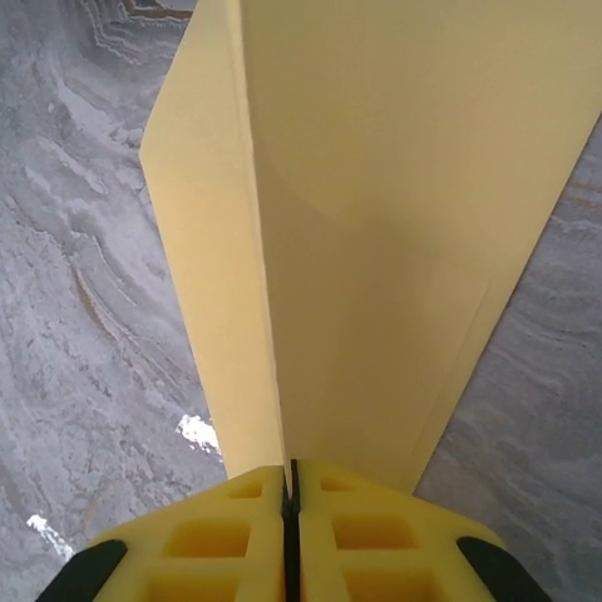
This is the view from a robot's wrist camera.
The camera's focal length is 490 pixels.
* **hand move to the sheet @ (385, 188) (inches; positive means right and up and forward):** 1, 2, 1
